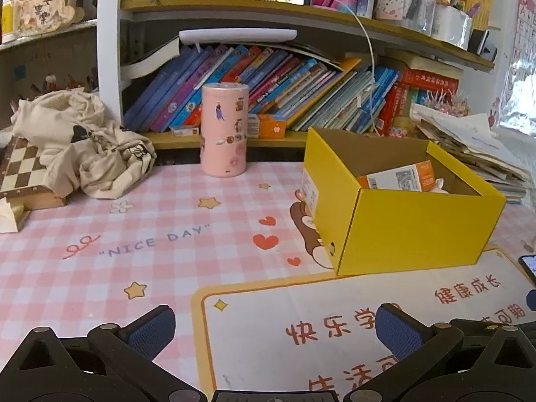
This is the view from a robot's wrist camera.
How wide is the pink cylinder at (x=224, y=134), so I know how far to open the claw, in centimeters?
8.3 cm
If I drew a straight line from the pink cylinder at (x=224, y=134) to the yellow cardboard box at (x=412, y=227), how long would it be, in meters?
0.341 m
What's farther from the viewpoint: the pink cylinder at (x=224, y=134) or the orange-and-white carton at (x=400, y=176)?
The pink cylinder
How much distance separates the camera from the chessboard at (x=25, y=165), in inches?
15.7 in
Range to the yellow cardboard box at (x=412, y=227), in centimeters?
33.9 cm
